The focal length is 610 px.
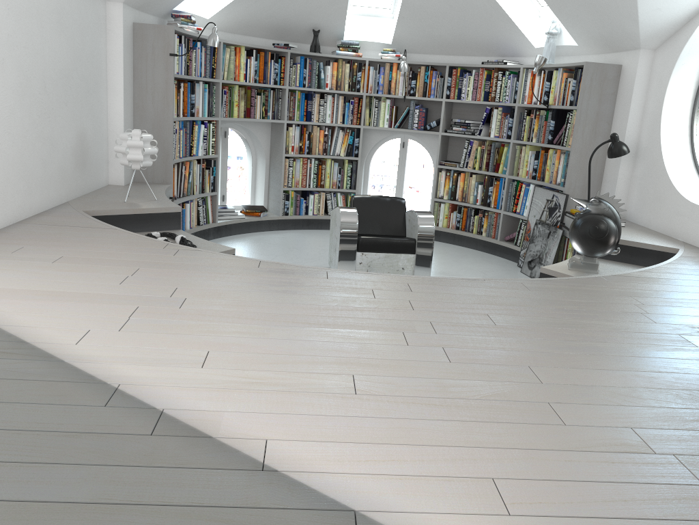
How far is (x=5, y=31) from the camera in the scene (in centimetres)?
331

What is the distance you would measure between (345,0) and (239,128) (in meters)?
1.86

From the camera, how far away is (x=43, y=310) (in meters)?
2.24

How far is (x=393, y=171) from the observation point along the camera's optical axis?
31.8 m

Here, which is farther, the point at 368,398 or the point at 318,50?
the point at 318,50

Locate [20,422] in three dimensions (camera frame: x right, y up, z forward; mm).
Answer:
(-818, -441, 1503)

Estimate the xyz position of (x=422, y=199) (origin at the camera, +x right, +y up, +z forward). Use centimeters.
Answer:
(390, 242, 3249)

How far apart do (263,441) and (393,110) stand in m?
6.09

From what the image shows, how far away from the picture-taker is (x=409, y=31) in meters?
6.93

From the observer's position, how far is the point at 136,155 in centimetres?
439

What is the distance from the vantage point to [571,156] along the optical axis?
563 cm

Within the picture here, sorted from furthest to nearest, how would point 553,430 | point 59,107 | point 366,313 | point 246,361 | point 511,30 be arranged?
point 511,30 → point 59,107 → point 366,313 → point 246,361 → point 553,430

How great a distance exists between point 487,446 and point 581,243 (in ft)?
9.38

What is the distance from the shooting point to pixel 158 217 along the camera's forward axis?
14.3ft

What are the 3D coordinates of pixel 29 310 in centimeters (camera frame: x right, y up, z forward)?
(-118, -24, 223)

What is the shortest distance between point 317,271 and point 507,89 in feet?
14.1

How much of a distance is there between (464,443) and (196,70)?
5110mm

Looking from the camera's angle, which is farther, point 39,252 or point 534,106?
point 534,106

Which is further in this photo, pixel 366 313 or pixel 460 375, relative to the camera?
pixel 366 313

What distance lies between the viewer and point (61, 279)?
8.53ft

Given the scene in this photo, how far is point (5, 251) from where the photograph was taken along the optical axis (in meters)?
2.96

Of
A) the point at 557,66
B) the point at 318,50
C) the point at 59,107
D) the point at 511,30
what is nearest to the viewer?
the point at 59,107

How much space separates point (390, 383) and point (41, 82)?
316 cm
